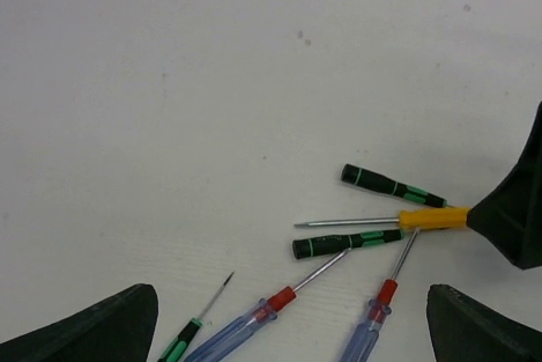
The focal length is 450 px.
Input: Suppose the gripper slides to the right. Is it moving away from the stubby green handle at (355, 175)? Write 1 for yes and 0 for no.
Output: 0
Input: If the gripper moves 40cm forward, will its fingertips overshoot the stubby green handle? Write 1 for yes and 0 for no.
Output: 1
